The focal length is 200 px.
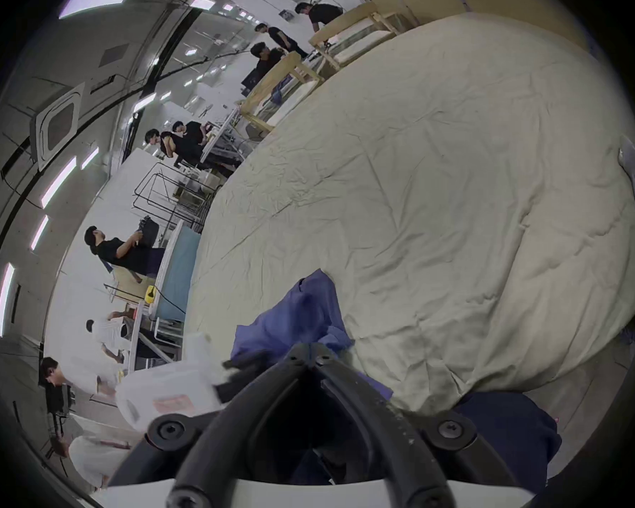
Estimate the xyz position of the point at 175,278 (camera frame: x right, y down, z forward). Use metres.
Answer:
(-0.768, 0.127, 0.914)

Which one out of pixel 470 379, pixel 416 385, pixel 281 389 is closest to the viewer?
pixel 281 389

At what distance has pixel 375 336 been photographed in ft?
0.760

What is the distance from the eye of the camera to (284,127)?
0.810 m

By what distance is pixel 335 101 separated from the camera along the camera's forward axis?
0.564 meters

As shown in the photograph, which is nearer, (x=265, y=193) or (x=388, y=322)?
(x=388, y=322)

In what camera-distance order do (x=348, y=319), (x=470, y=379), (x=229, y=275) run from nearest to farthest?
(x=470, y=379), (x=348, y=319), (x=229, y=275)

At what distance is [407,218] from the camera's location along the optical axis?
0.261m

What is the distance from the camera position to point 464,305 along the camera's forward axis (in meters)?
0.175

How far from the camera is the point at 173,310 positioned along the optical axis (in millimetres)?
863

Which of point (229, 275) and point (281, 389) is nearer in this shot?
point (281, 389)

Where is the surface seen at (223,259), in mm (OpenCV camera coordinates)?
(-339, 19, 681)

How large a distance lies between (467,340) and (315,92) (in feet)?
3.485

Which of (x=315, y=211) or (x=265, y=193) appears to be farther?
(x=265, y=193)

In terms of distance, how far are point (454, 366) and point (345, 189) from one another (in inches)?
12.99

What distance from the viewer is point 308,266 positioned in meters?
0.360

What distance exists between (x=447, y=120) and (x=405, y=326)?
0.346 metres

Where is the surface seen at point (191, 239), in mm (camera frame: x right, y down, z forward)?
(-748, -87, 1053)

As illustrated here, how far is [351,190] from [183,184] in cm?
571.8

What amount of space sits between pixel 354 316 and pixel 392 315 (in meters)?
0.054

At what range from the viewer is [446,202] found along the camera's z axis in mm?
228

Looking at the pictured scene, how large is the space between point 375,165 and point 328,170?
0.410ft

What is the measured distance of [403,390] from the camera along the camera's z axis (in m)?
0.181
